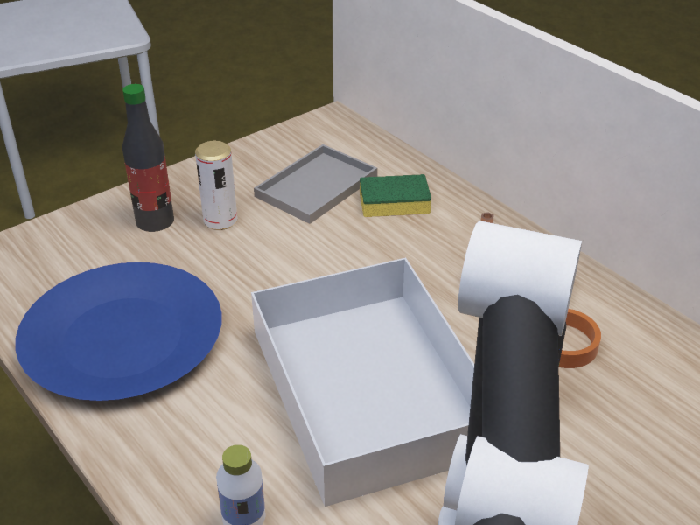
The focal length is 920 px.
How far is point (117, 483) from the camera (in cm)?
105.8
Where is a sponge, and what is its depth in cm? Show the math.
Position in the image: (395, 195)
Endpoints: (360, 197), (430, 193)
Size in pixels = sqrt((430 - 360)^2 + (197 - 193)^2) = 70 px
Actual size: about 10.9 cm
Depth = focal length * actual size / size in pixels = 920 * 10.9 / 70 = 143.3 cm
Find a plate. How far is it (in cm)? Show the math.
Position in the image: (118, 331)
Endpoints: (17, 356), (219, 306)
Size in pixels = sqrt((219 - 17)^2 + (356 - 306)^2) = 208 px
Actual size: about 26.7 cm
Depth = focal length * actual size / size in pixels = 920 * 26.7 / 208 = 118.1 cm
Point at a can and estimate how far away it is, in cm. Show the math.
Position in the image: (216, 185)
Endpoints: (211, 140), (222, 229)
Size in pixels = sqrt((222 - 211)^2 + (229 - 140)^2) = 90 px
Actual size: about 14.0 cm
Depth = focal length * actual size / size in pixels = 920 * 14.0 / 90 = 143.1 cm
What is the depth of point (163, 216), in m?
1.423
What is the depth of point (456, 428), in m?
1.029
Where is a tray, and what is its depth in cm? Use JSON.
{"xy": [314, 183], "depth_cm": 153.2}
